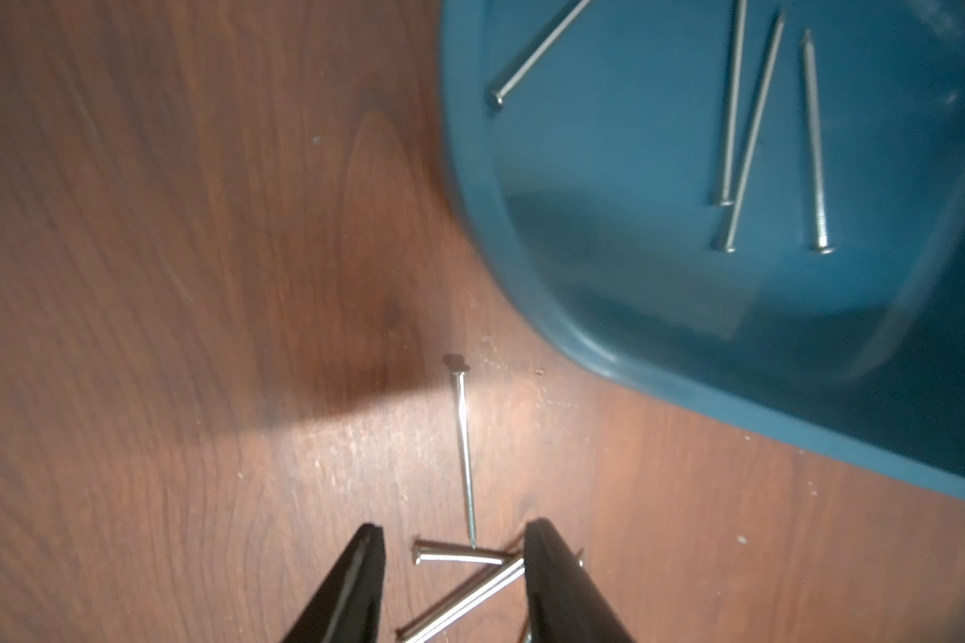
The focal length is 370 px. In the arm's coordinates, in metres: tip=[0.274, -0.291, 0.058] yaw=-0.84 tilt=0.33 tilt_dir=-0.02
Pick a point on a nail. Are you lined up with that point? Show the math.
Nail: at (500, 94)
Going straight down, the gripper lands at: (433, 435)
Gap right in the picture ≈ 0.022 m
Gap up in the picture ≈ 0.108 m
Picture right, in the arm's axes = (cos(yaw), sin(yaw)) = (cos(-0.84), sin(-0.84)) = (0.667, -0.745)
Picture up, in the arm's axes = (-sin(yaw), cos(yaw)) = (0.745, 0.667)
Move = gap right × picture right + gap up × picture up = 0.022 × (0.667, -0.745) + 0.108 × (0.745, 0.667) = (0.095, 0.056) m
Goal = tip + move = (0.274, -0.291) + (0.095, 0.056) = (0.369, -0.235) m
Distance to move = √(0.095² + 0.056²) = 0.110 m
Lined up (within 0.02 m)? 0.110 ≥ 0.02, so no
